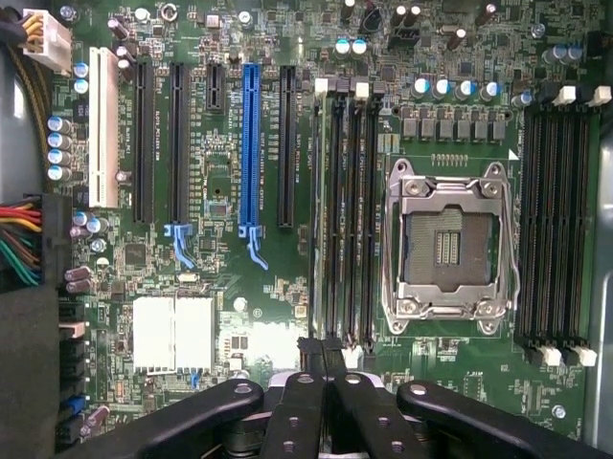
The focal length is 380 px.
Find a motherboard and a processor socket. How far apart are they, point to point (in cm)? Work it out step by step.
Motherboard: pixel (362, 172), depth ≈ 21.9 cm
Processor socket: pixel (450, 267), depth ≈ 22.2 cm
Offset in the image plane ≈ 7.6 cm
Depth offset = 22.2 - 21.9 = 0.3 cm
Straight-line distance = sqrt(offset in the image plane^2 + depth offset^2) = sqrt(7.6^2 + 0.3^2) = 7.6 cm
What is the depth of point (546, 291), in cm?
22.4
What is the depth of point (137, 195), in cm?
21.2
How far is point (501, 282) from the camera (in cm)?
22.2
